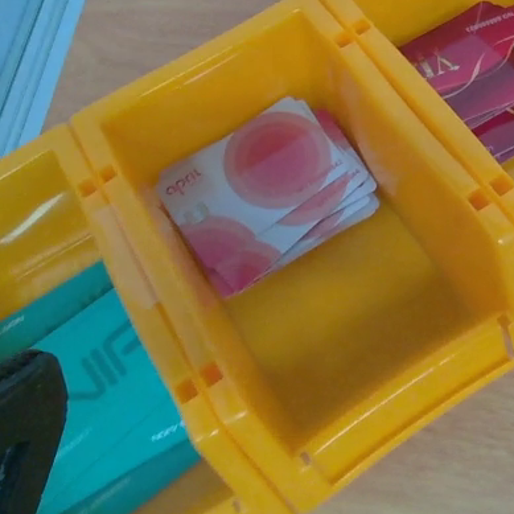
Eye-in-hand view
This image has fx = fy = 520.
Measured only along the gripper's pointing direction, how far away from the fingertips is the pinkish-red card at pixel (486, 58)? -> 19.7 centimetres
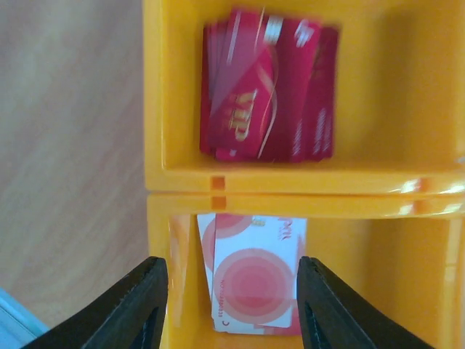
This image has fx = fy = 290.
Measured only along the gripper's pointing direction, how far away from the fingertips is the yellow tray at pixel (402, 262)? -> 7.9 centimetres
